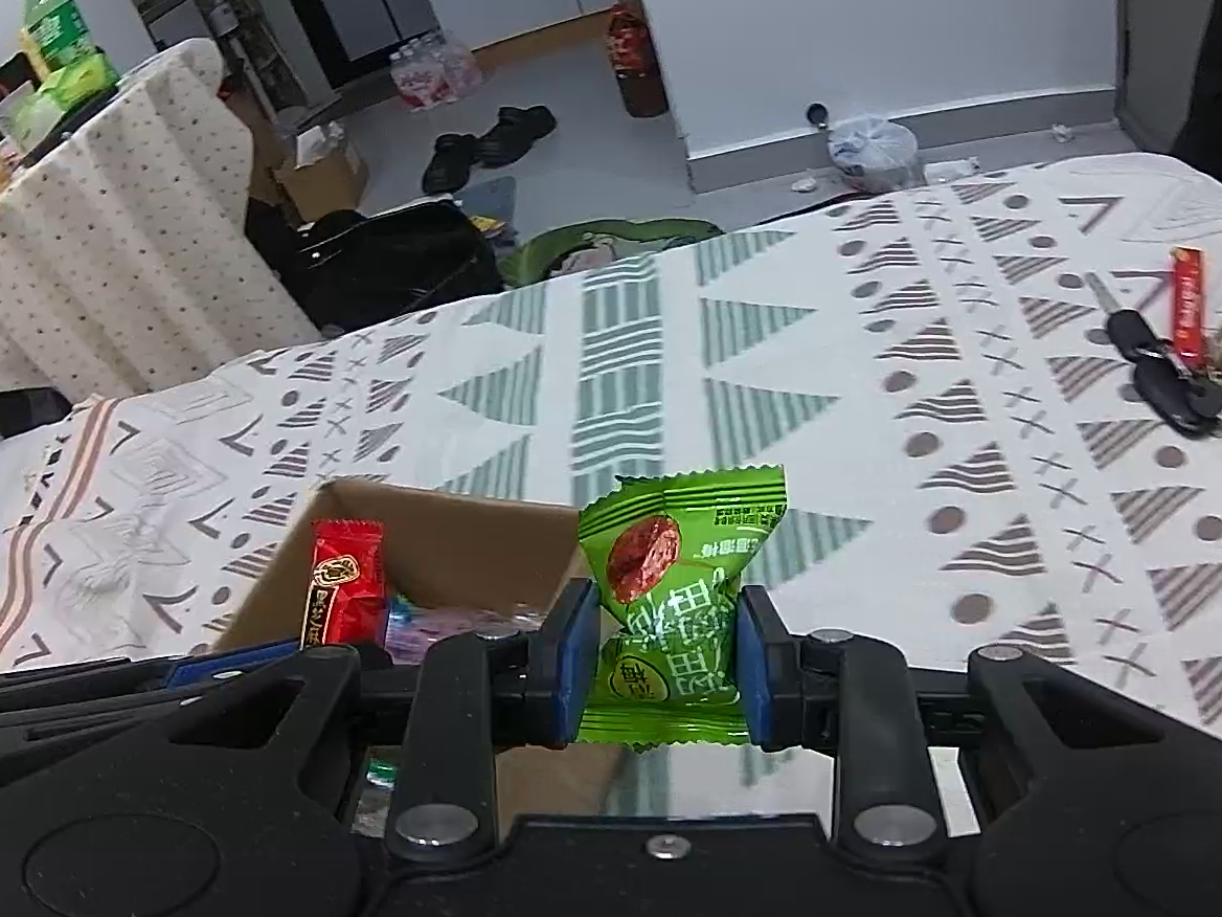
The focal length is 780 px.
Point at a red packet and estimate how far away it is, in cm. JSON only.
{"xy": [345, 607], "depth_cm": 19.6}
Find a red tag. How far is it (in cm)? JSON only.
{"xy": [1189, 262], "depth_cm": 39.0}
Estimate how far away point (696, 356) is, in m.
0.488
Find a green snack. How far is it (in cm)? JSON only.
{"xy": [665, 545], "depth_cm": 14.1}
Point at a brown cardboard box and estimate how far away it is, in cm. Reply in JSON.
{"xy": [450, 551], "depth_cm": 34.7}
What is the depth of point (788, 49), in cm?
135.9
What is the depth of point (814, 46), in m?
1.355
